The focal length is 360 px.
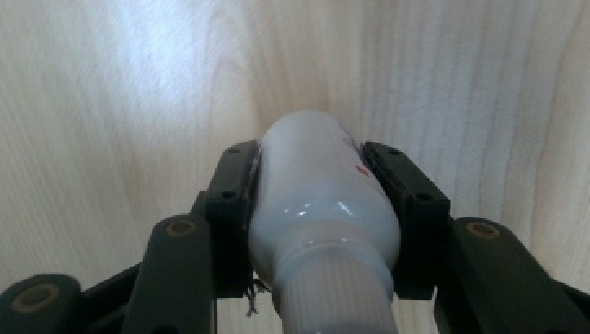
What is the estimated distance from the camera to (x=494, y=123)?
0.130 meters

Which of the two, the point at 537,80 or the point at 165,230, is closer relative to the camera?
the point at 165,230

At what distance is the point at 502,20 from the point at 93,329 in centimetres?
13.7

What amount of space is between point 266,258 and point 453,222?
3.9 centimetres

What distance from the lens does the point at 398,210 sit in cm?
7.9

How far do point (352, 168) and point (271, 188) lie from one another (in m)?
0.018

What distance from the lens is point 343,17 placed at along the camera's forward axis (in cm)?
11.1

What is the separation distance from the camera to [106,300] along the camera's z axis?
6.6 centimetres

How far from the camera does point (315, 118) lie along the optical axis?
0.370 ft

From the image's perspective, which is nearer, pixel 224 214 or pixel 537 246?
pixel 224 214

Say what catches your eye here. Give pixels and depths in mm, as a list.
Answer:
- small white bottle (321, 197): 70 mm

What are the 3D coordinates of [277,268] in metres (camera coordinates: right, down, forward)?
(-0.003, 0.019, 0.066)

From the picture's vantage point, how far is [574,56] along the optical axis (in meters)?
0.120

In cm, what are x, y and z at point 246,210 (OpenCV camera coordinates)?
(-1.1, 1.0, 7.7)

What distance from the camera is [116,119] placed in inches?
4.77

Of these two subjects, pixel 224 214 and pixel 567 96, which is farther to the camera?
pixel 567 96

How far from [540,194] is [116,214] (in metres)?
0.168

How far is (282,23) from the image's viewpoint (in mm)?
111
